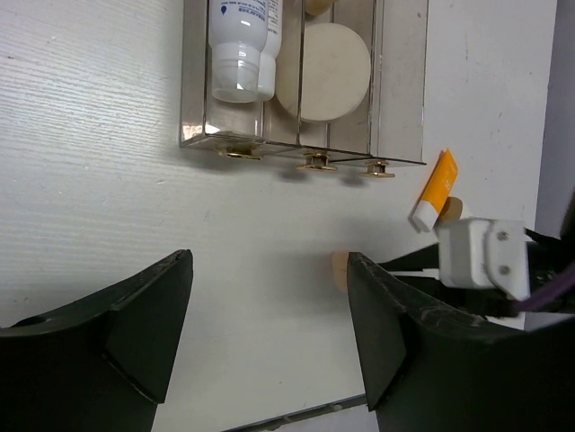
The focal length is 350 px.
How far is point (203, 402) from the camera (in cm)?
31.9
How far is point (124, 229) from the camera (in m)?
0.27
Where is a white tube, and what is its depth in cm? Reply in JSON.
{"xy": [240, 36], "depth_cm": 23.5}
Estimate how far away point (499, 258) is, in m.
0.20
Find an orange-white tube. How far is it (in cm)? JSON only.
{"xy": [435, 187], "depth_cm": 45.8}
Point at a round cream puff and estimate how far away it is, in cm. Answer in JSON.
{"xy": [334, 72], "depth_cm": 31.4}
